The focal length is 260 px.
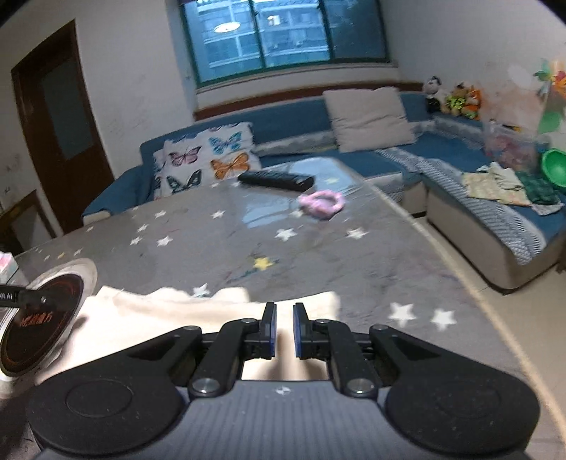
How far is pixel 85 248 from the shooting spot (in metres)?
0.429

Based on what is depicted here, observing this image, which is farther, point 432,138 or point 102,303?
point 432,138

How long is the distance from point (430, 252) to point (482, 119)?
5.914ft

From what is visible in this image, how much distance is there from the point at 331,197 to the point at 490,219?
88.5 centimetres

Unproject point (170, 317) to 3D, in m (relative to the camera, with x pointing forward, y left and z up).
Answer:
(0.213, 0.101, -0.064)

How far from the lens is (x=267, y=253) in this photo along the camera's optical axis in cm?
30.2

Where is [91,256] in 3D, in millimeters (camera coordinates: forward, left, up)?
(392, 356, -21)

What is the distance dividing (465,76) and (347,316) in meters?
2.129

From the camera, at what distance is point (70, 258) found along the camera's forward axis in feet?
1.343

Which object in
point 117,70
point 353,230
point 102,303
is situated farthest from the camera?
point 117,70

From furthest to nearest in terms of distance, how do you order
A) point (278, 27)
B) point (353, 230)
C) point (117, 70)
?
point (278, 27), point (117, 70), point (353, 230)

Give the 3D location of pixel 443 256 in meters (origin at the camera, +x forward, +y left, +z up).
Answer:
(0.239, -0.167, -0.012)

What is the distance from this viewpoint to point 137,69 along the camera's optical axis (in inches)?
55.02

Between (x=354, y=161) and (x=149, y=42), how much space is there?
5.680 ft

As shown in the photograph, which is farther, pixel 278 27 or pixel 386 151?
pixel 278 27

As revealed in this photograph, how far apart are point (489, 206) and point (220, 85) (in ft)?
7.273

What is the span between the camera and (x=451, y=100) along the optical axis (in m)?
1.478

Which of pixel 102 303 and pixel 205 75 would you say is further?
pixel 205 75

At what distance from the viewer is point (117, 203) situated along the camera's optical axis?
122.6cm

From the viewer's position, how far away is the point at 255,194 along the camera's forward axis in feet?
1.477

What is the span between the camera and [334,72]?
81.14 inches

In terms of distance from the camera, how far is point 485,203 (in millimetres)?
860

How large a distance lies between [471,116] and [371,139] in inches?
32.02
